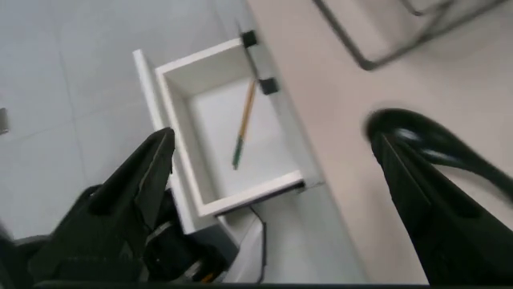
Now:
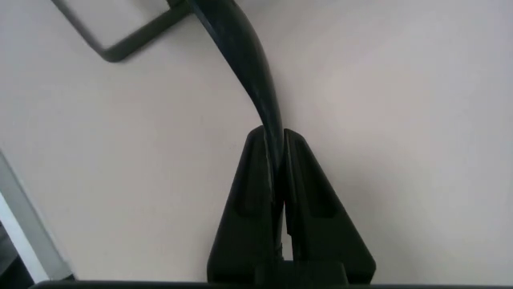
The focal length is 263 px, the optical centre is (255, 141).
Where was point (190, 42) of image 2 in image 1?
[407, 60]
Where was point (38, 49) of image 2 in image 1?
[313, 52]
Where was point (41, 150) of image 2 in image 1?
[312, 114]
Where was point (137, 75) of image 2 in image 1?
[372, 77]
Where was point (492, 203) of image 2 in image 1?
out of view
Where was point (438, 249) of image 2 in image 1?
out of view
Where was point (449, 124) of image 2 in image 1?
out of view
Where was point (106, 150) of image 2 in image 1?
[350, 122]
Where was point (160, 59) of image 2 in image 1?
[387, 69]
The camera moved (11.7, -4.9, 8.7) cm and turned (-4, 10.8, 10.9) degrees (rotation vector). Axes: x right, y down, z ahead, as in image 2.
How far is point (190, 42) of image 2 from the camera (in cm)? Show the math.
In image 1: (407, 60)
Lens distortion: small
Corrected for the turn = (407, 60) rotated by (4, -10.8, -10.9) degrees = (332, 25)
Parallax in x = 332 - 190 = 142 px
Pixels from centre = 332 - 255 = 77 px
Depth = (focal length × move right - pixels from centre × move ahead) / parallax = (263 × 11.7 - 77 × 8.7) / 142 = (3077.1 - 669.9) / 142 = 2407.2 / 142 = 17.0 cm
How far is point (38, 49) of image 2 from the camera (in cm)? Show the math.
In image 1: (313, 52)
Lens distortion: small
Corrected for the turn = (313, 52) rotated by (4, -10.8, -10.9) degrees = (244, 28)
Parallax in x = 244 - 38 = 206 px
Pixels from centre = 244 - 255 = -11 px
Depth = (focal length × move right - pixels from centre × move ahead) / parallax = (263 × 11.7 - (-11) × 8.7) / 206 = (3077.1 - (-95.7)) / 206 = 3172.8 / 206 = 15.4 cm
